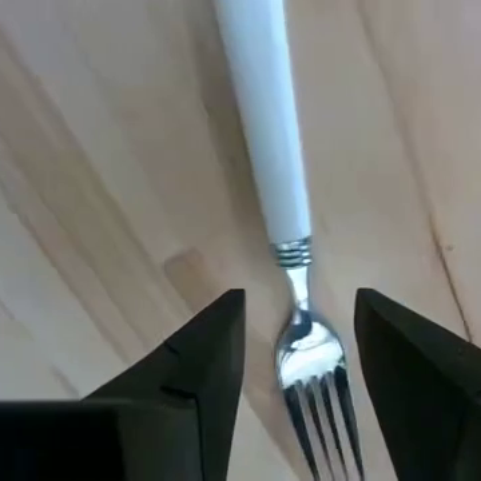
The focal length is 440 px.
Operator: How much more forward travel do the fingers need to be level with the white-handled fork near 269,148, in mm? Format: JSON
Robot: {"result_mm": 27}
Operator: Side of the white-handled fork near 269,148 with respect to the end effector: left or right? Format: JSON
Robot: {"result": "left"}
